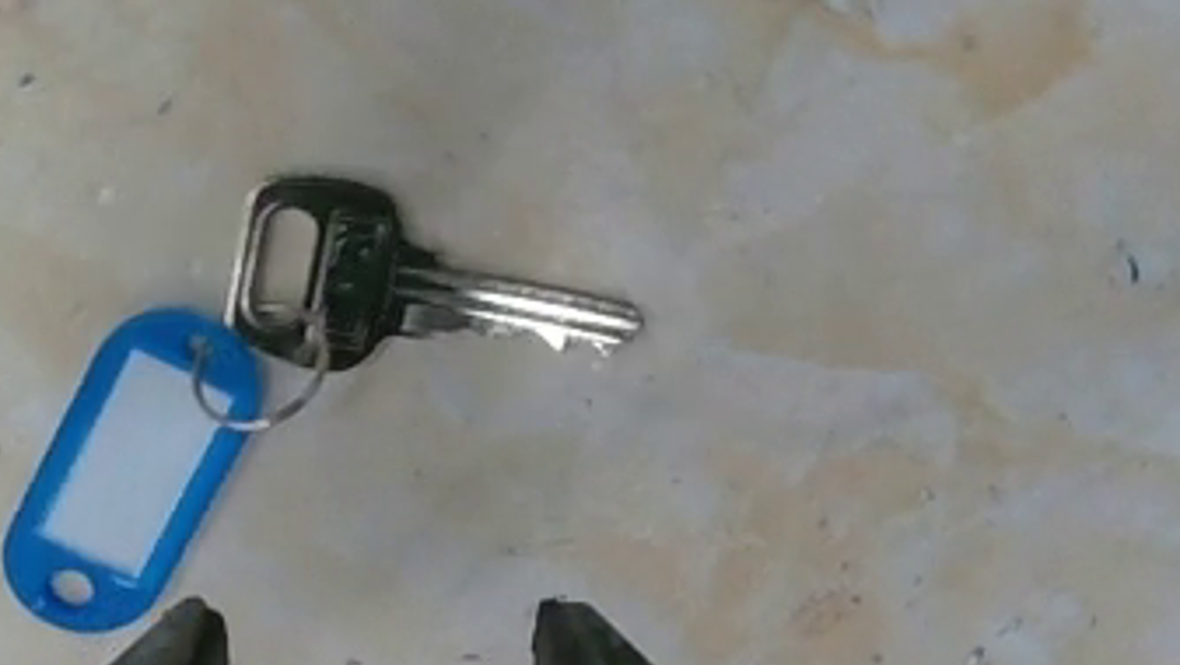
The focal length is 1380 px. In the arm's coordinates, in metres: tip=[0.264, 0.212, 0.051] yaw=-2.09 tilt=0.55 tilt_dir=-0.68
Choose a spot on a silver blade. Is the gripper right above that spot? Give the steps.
Silver blade: pixel (435, 295)
Where the gripper would land: (364, 493)
Gap right in the image ≈ 0.010 m
Gap up in the image ≈ 0.027 m
Image right, in the arm's axes = (cos(yaw), sin(yaw)) = (cos(-2.09), sin(-2.09)) = (-0.496, -0.868)
Image up, in the arm's axes = (-sin(yaw), cos(yaw)) = (0.868, -0.496)
Move = gap right × image right + gap up × image up = 0.010 × (-0.496, -0.868) + 0.027 × (0.868, -0.496) = (0.018, -0.022) m
Target = tip + move = (0.264, 0.212) + (0.018, -0.022) = (0.282, 0.190) m
Distance to move = √(0.018² + (-0.022)²) = 0.028 m
Lined up (within 0.02 m)? 0.028 ≥ 0.02, so no
